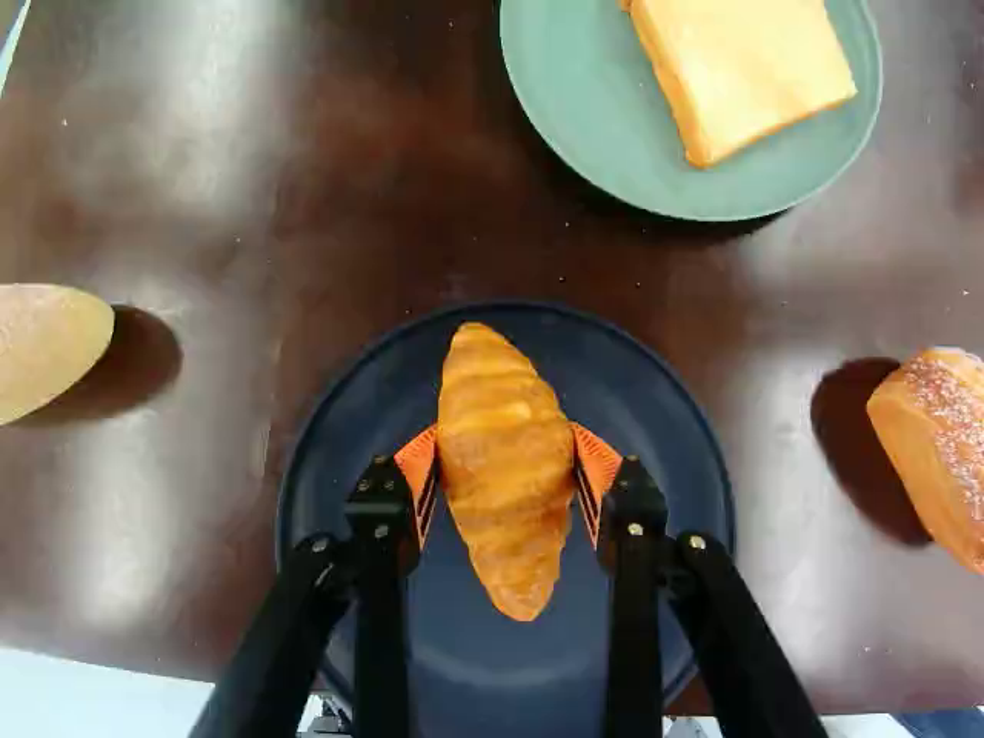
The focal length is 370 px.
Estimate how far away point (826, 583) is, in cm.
22.7
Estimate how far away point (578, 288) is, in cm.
23.6
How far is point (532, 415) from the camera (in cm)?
16.6
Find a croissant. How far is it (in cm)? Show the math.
Pixel: (506, 469)
Opposite edges: (501, 336), (511, 617)
Apparent size = √((511 − 501)² + (617 − 336)²) = 281 px
Actual size ≈ 13.1 cm
Distance = focal length × actual size / apparent size = 370 × 13.1 / 281 = 17.2 cm
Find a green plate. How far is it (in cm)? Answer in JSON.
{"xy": [577, 129], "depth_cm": 23.4}
